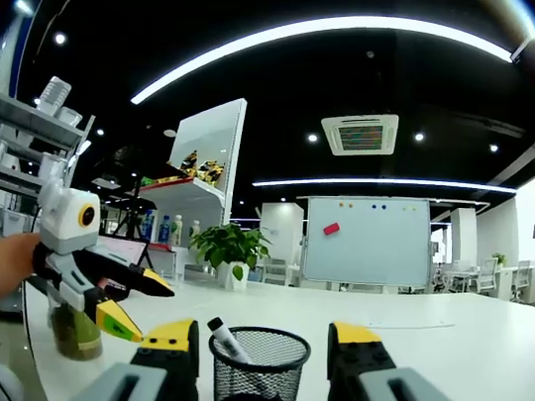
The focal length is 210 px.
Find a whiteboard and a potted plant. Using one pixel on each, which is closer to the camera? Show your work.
Whiteboard: pixel (379, 246), depth ~ 121.6 cm
Potted plant: pixel (232, 250), depth ~ 90.4 cm
Depths: 90.4 < 121.6
Closer: potted plant
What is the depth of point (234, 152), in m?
1.367
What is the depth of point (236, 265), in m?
0.877
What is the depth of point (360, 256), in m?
1.262
